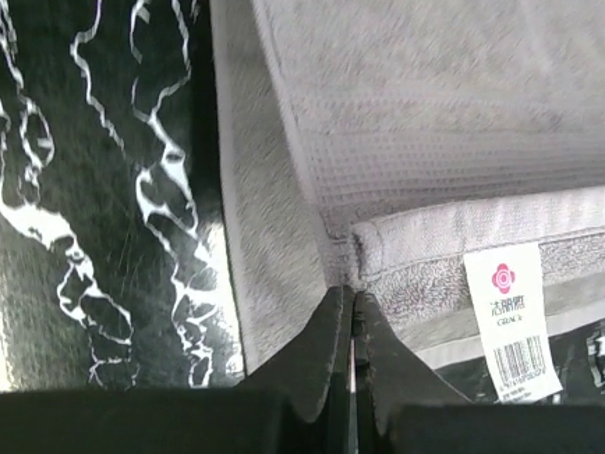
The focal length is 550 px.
pixel (411, 368) camera depth - 87 millimeters
farther one between pixel (544, 84) and the label near (512, 318) - pixel (544, 84)
nearer item, the towel near (513, 48) vs pixel (282, 364) - pixel (282, 364)
